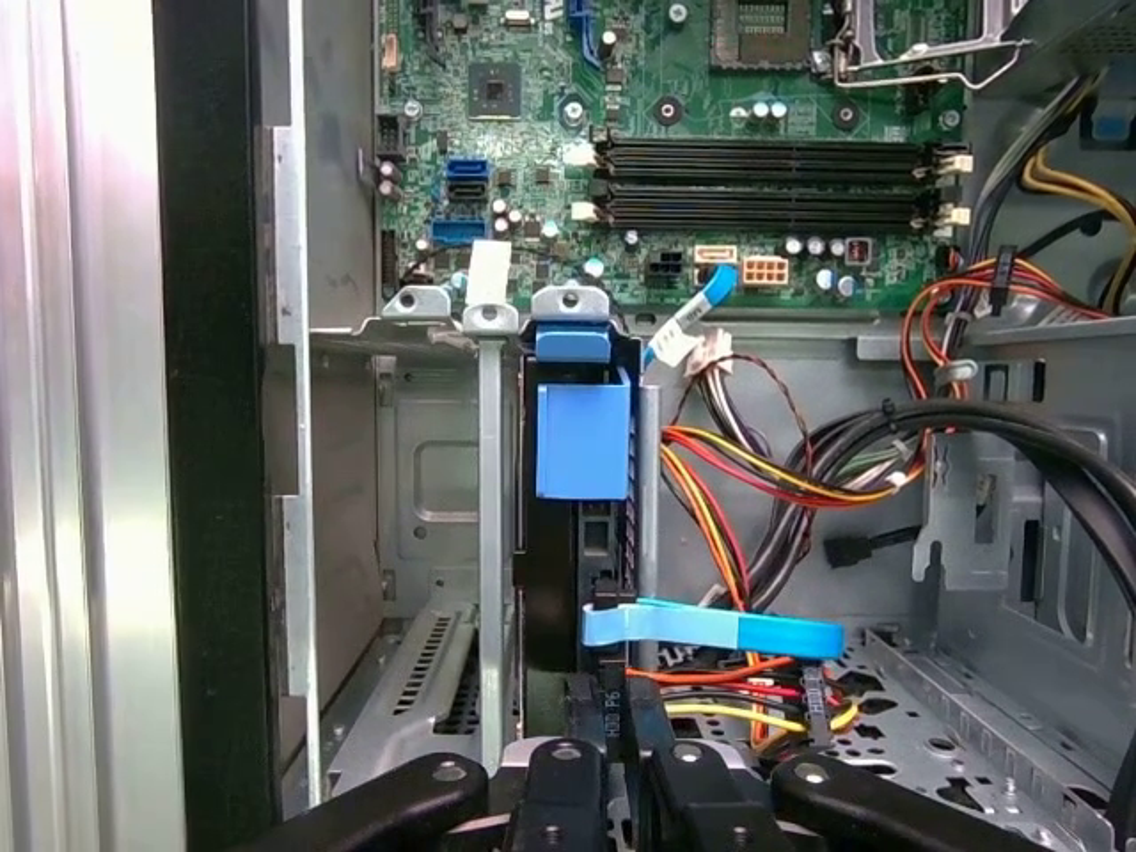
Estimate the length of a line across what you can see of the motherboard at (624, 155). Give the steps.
Real span ≈ 23.3 cm
Edges: (377, 155), (957, 155)
Apparent span = 957 - 377 = 580 px
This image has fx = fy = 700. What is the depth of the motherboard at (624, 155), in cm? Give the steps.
Distance from the camera = focal length · real span / apparent span = 700 · 23.3 / 580 = 28.1 cm
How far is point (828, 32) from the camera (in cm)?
28.7
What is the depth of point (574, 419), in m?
0.159
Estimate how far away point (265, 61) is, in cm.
14.1
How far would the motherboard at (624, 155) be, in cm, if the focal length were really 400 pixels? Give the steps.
Distance from the camera = focal length · real span / apparent span = 400 · 23.3 / 580 = 16.1 cm
